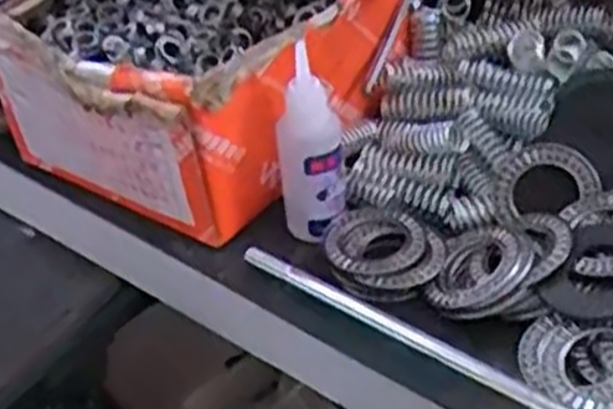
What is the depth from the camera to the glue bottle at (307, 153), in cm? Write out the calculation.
Edge pixels: (303, 39), (314, 243)
Physical size parallel to the image plane: about 7.9 cm
Size in the image = sqrt((314 - 303)^2 + (243 - 39)^2) = 204 px
Focal length: about 940 px
Depth = focal length * physical size / size in the image = 940 * 7.9 / 204 = 36.4 cm
